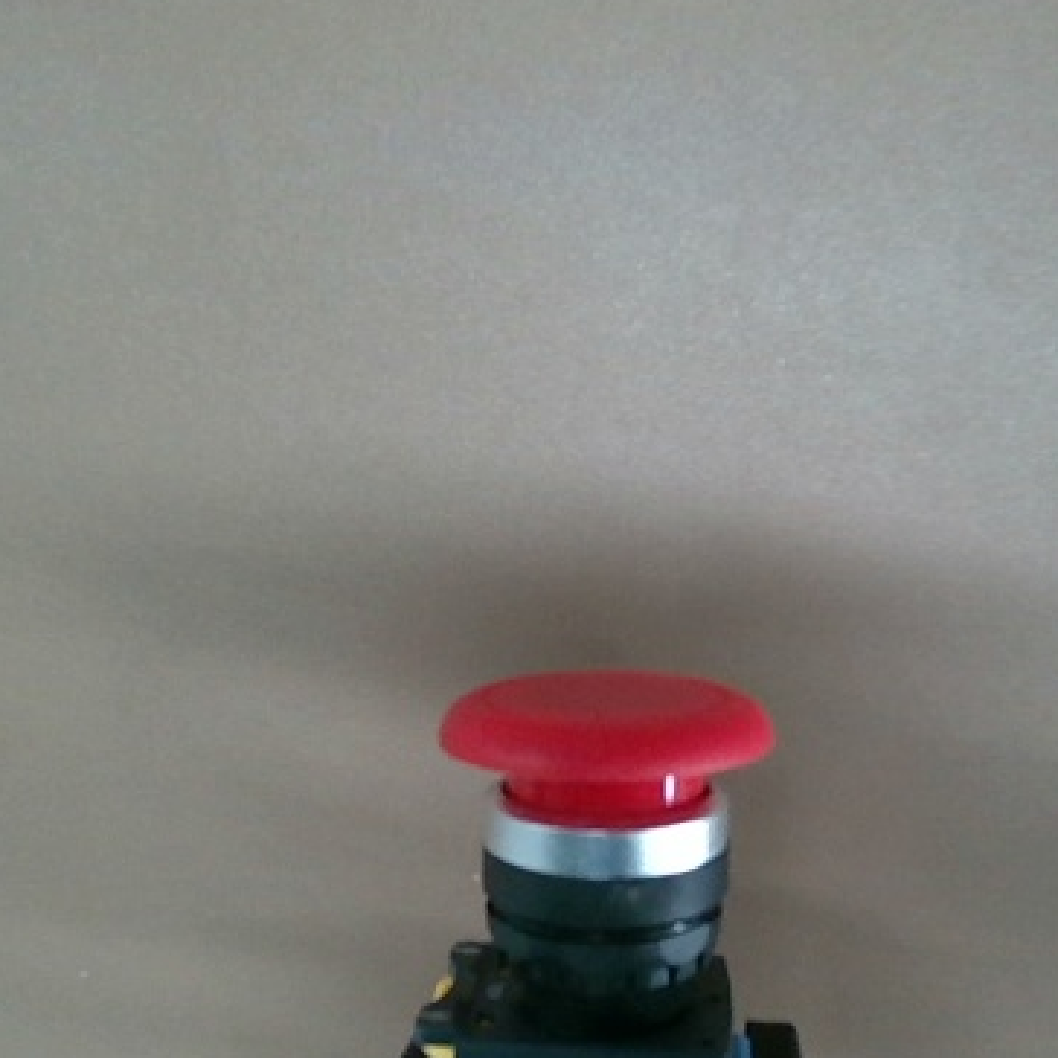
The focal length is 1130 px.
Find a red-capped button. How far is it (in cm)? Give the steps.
Position in the image: (611, 748)
Edge pixels: (446, 746), (768, 746)
Size in the image = 768 - 446 = 322 px
Real size ≈ 3.9 cm
Depth = focal length · real size / size in the image = 1130 · 3.9 / 322 = 13.7 cm
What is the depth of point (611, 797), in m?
0.130
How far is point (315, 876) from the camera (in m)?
0.221
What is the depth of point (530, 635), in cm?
20.9
